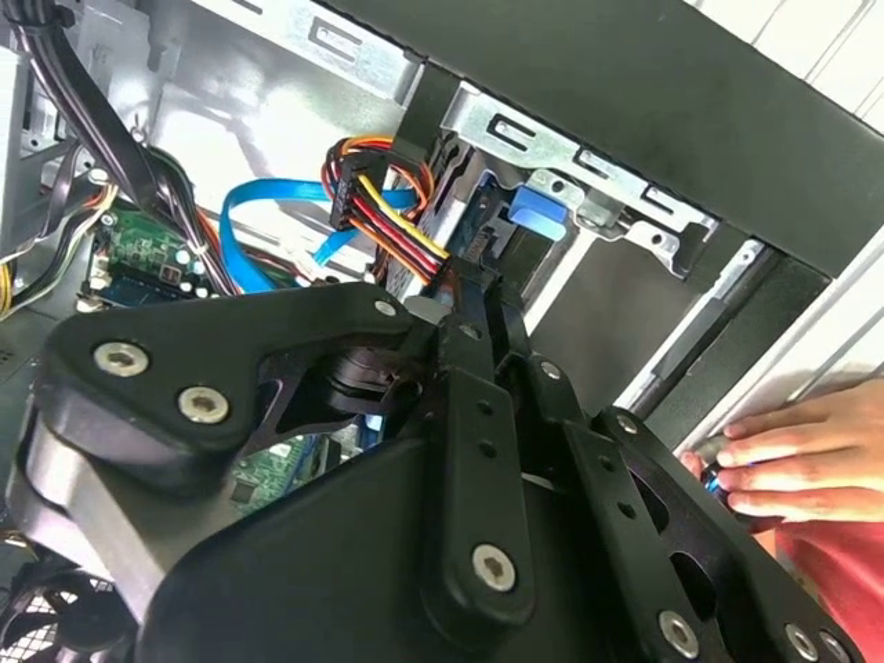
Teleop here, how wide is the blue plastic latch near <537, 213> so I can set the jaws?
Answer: 1.1 cm
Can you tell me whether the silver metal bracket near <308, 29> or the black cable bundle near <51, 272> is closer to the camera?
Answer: the silver metal bracket
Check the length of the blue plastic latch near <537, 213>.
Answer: 1.7 cm
